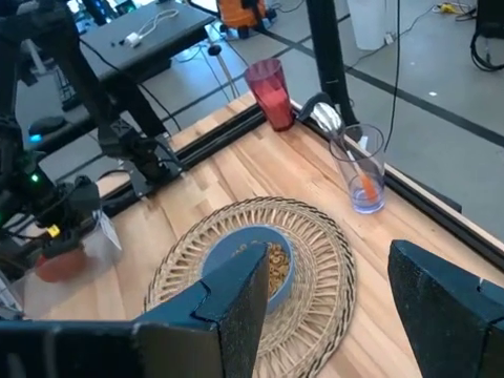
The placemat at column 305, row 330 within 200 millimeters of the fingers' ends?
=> No
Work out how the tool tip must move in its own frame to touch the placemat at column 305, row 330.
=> Left 5 millimeters, down 315 millimeters and forward 307 millimeters
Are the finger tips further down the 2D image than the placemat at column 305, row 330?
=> No
